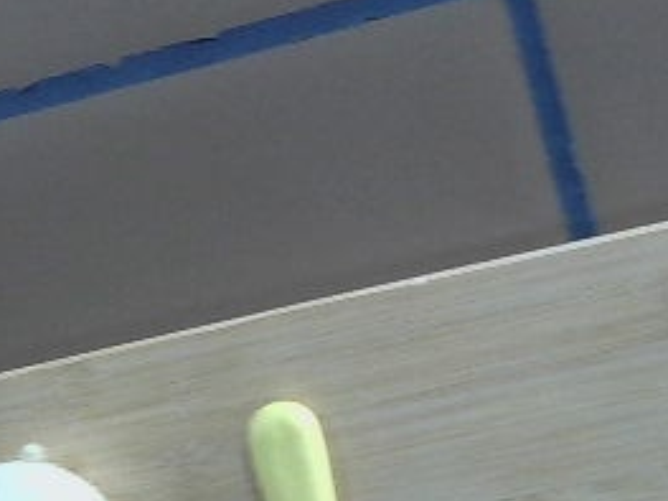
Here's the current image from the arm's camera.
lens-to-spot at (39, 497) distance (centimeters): 35.5
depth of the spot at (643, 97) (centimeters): 38.9
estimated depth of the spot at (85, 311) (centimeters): 39.9
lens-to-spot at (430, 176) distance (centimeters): 39.3
